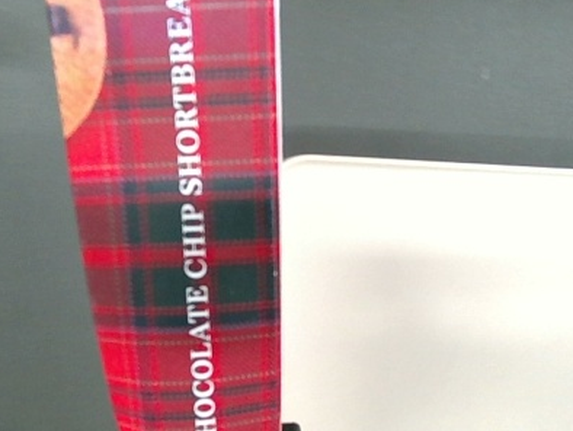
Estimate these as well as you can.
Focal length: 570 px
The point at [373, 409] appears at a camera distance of 410 mm.
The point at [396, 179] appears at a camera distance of 387 mm.
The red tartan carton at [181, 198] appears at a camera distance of 104 mm.
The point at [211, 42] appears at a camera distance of 95 mm.
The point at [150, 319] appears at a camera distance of 110 mm.
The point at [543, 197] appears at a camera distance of 402 mm.
